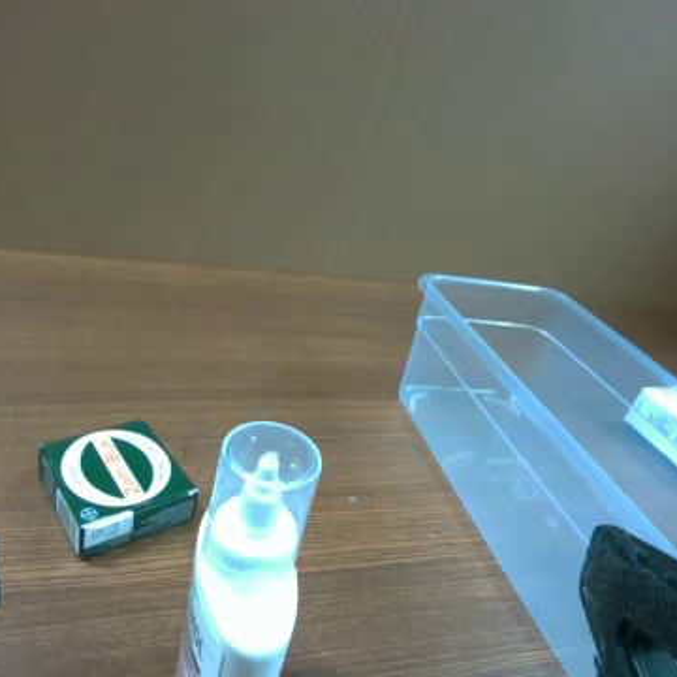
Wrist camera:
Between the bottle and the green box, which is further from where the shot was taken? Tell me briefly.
I'd go with the green box.

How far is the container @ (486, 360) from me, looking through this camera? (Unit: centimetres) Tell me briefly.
36.8 cm, roughly.

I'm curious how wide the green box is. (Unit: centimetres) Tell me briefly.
The green box: about 6.5 cm.

